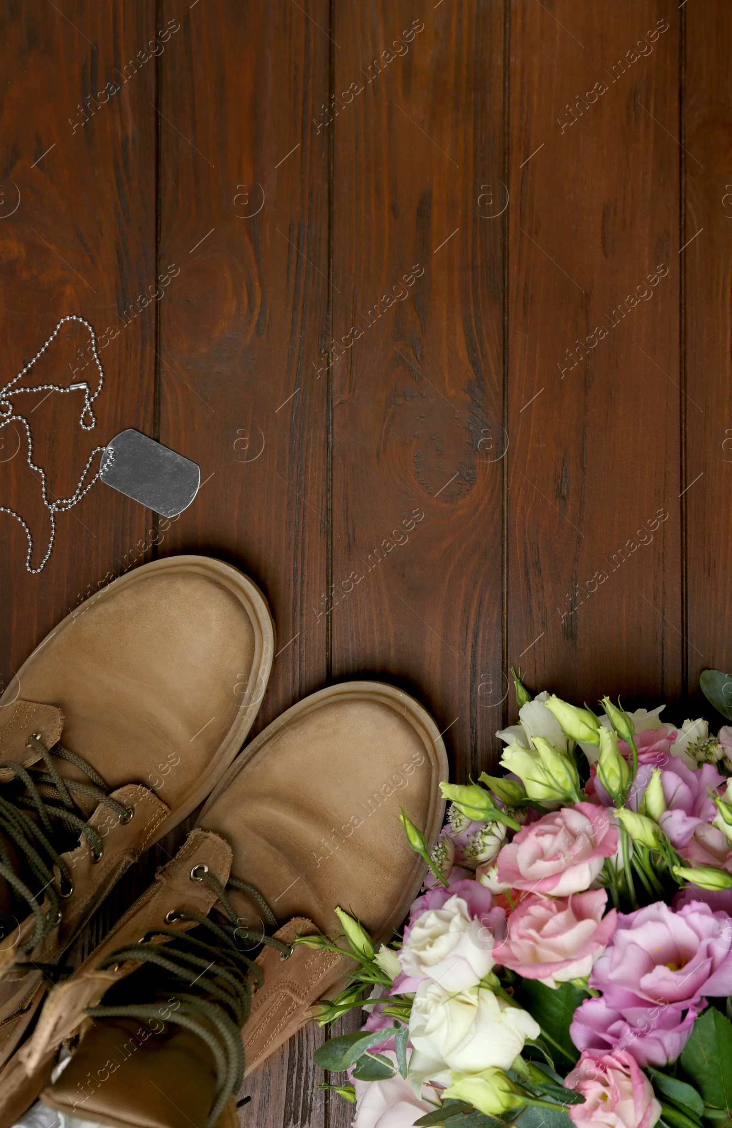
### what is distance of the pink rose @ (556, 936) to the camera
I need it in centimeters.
43.9 cm

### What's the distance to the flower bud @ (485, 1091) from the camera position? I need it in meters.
0.444 m

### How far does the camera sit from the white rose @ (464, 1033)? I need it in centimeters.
44.9 cm

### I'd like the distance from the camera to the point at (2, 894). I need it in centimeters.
67.3 cm

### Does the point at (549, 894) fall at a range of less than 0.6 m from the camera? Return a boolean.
true

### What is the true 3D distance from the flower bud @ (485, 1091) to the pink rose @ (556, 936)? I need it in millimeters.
82 mm

